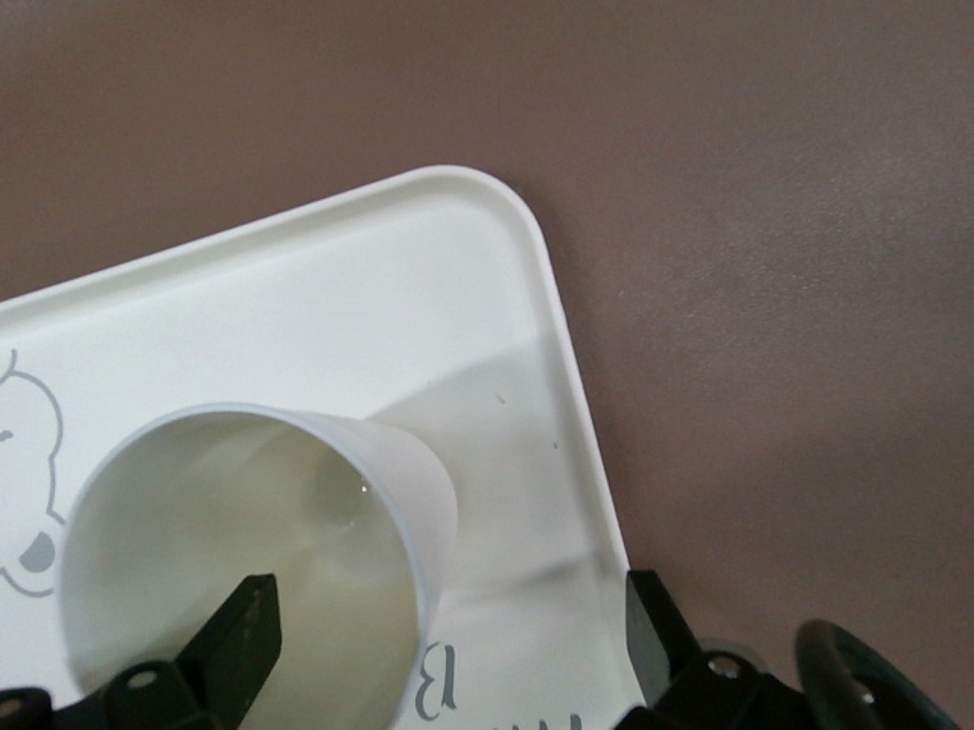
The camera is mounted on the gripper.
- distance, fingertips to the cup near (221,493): 67 millimetres.
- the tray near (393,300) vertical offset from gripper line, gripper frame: Up 78 millimetres.
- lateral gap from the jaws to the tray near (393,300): Left 21 millimetres.
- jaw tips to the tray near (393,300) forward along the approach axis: 39 millimetres.
